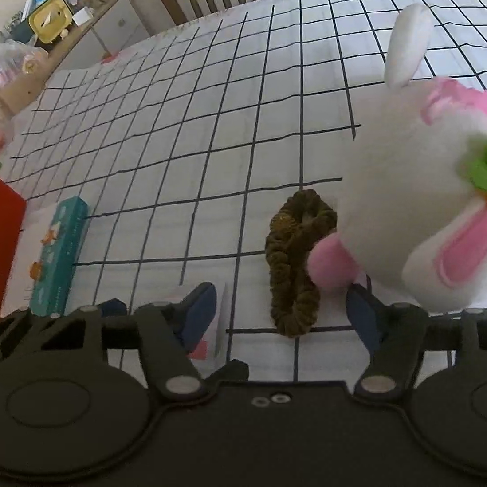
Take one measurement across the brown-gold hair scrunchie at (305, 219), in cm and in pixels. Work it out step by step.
Physical size: about 8.3 cm
Edges: (280, 333), (309, 189)
Size in the image = sqrt((309 - 280)^2 + (333 - 189)^2) = 147 px
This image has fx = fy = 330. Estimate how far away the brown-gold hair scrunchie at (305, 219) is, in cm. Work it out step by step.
Depth = focal length * physical size / size in the image = 330 * 8.3 / 147 = 18.6 cm
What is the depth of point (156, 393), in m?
0.053
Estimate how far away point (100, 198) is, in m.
0.275
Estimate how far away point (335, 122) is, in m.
0.240
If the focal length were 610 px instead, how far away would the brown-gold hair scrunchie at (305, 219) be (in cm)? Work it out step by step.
Depth = focal length * physical size / size in the image = 610 * 8.3 / 147 = 34.4 cm
